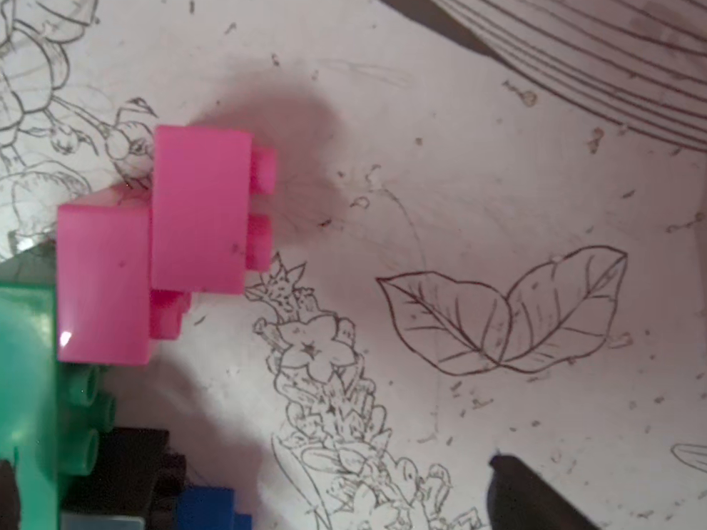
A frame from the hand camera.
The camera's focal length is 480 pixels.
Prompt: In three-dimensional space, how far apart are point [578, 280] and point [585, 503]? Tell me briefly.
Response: 6.3cm or so.

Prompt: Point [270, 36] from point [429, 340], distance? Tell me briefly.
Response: Approximately 8.8cm.

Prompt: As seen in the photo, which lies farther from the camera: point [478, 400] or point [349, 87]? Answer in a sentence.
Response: The farther one is point [478, 400].

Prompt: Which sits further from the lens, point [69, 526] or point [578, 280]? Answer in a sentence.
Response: I'd go with point [578, 280].

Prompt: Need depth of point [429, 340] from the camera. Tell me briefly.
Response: Roughly 14.3cm.

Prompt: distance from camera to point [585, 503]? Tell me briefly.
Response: Looks like 16.4cm.

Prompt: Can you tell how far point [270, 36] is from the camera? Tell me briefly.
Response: About 11.5cm from the camera.

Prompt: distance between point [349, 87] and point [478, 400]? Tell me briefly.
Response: Looks like 8.9cm.

